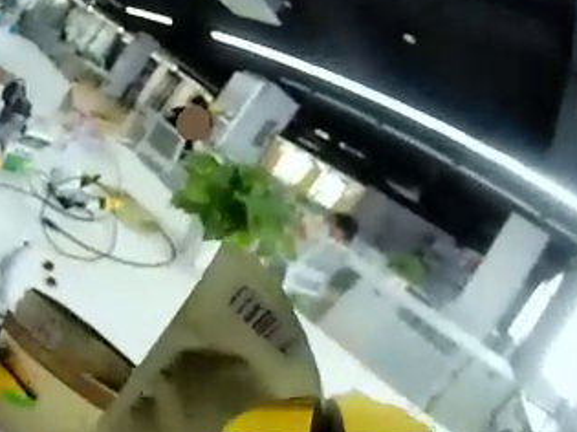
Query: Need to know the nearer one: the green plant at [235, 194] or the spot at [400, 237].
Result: The green plant at [235, 194] is in front.
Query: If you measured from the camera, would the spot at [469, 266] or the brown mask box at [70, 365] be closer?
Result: It looks like the brown mask box at [70, 365] is nearer.
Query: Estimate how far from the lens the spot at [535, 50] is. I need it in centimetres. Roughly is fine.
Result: About 223 cm from the camera.
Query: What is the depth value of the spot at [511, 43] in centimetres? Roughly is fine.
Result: Approximately 235 cm.
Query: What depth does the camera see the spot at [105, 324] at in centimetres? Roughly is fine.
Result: Roughly 56 cm from the viewpoint.
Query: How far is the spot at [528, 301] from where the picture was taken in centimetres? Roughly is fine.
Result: Its depth is about 501 cm.
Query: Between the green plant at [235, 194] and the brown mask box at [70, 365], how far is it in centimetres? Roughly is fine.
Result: Around 75 cm, point to point.
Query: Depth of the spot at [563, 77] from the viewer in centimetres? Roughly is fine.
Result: The camera is 225 cm from the spot at [563, 77].
